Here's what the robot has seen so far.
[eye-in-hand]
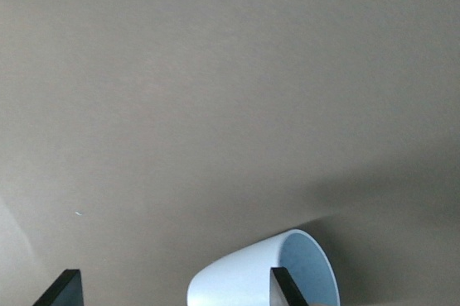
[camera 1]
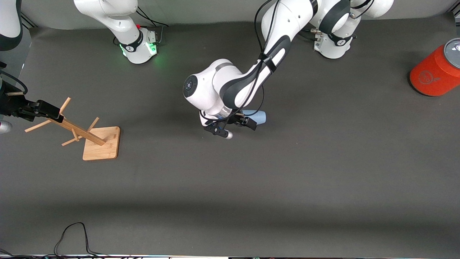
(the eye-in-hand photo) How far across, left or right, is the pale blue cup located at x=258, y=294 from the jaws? right: 5.0 centimeters
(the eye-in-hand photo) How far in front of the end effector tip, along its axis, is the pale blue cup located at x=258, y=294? 4.4 centimeters
